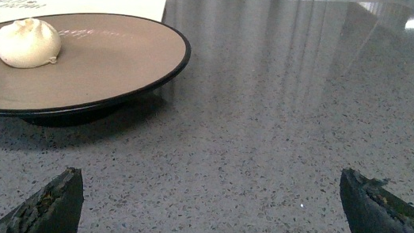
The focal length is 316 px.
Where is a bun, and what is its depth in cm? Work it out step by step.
Position in the image: (27, 43)
Edge pixels: (23, 20), (31, 67)
Size in the image = √((31 - 23)² + (67 - 20)²) = 48 px
Physical size ≈ 4.4 cm
Distance from the camera = focal length × physical size / size in the image = 316 × 4.4 / 48 = 29.0 cm
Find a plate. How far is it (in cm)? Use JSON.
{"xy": [124, 71], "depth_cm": 29.4}
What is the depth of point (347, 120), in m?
0.27
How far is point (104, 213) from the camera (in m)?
0.18
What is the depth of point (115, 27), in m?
0.36
